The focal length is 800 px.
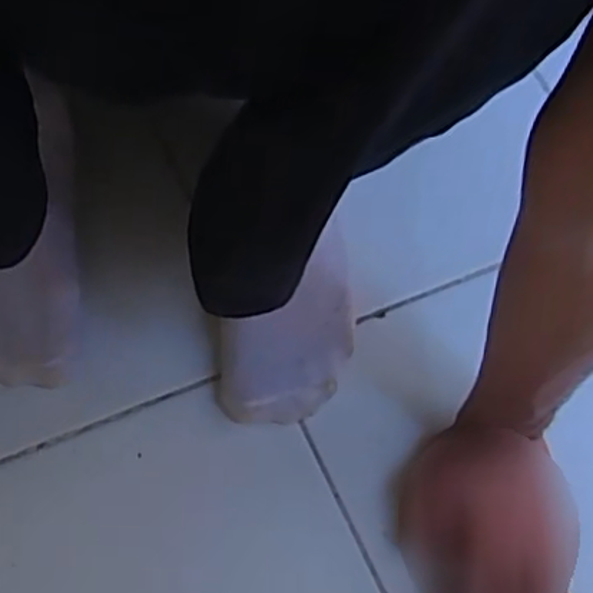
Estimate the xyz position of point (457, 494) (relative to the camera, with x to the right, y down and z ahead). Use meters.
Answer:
(0.103, 0.129, 0.518)

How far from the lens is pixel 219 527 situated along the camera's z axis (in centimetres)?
51.9

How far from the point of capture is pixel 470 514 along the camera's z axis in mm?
509

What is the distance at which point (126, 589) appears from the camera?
1.613 feet

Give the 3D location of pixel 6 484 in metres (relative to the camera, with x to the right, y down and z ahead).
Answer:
(-0.195, 0.126, 0.507)

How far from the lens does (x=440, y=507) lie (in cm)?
52.0

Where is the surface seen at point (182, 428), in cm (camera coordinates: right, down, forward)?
(-7.9, 9.2, 54.2)

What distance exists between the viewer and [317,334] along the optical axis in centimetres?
55.8

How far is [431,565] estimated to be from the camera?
509 mm

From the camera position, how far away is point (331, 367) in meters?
0.561

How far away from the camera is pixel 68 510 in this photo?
507 mm

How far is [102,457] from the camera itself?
525mm
